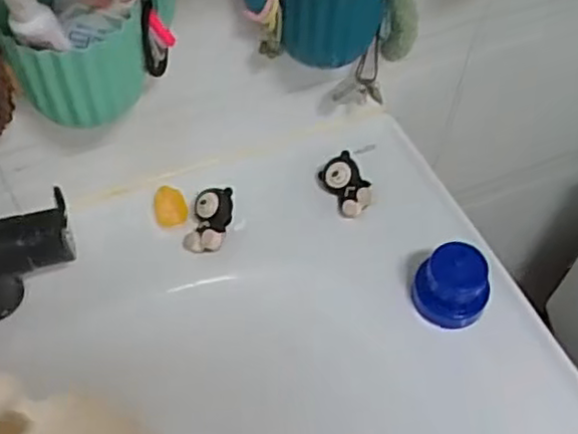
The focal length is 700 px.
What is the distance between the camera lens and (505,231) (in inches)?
41.56

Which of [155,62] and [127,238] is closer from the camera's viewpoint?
[155,62]

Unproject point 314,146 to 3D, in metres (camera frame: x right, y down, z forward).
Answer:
(0.024, -0.067, 0.663)

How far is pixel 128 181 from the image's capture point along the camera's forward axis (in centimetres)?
62.9

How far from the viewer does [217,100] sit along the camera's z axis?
1.986 feet

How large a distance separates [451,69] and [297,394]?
14.03 inches

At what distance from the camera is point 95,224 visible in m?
0.631

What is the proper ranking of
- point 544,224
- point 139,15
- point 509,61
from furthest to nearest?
1. point 544,224
2. point 509,61
3. point 139,15

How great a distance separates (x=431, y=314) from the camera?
1.886ft

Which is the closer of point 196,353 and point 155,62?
point 155,62

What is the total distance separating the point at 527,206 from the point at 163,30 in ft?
2.325

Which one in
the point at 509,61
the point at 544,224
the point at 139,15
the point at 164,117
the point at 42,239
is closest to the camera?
the point at 139,15

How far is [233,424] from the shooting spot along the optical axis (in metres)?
0.651

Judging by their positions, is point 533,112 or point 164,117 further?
point 533,112

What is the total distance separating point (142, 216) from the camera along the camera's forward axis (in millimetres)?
640

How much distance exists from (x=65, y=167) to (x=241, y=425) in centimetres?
28.1

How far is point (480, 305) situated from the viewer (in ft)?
1.883

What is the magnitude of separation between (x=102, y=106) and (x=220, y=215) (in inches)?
6.28

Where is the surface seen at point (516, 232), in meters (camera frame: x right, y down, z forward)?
(0.349, 0.024, 1.058)

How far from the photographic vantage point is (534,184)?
1.005 meters

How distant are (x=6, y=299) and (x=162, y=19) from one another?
0.251 meters

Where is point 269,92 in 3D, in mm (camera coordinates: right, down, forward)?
(-17, -110, 623)

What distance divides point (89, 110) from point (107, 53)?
45mm
